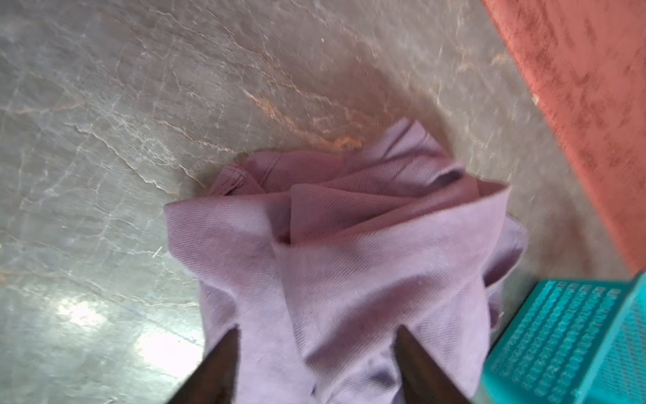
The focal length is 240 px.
* **the spot at pixel 157,285 z distance from camera:** 18 cm
* **sensor-to-spot at pixel 49,224 distance:** 16 cm
* **farther from lens, the spot at pixel 262,253 or the spot at pixel 554,270:** the spot at pixel 554,270
* **the spot at pixel 530,105 observed depth:** 37 cm
* **lens-to-spot at pixel 97,307 distance:** 17 cm
* **the spot at pixel 205,290 z-depth:** 17 cm
* **range the spot at pixel 554,270 to the spot at pixel 530,105:** 27 cm
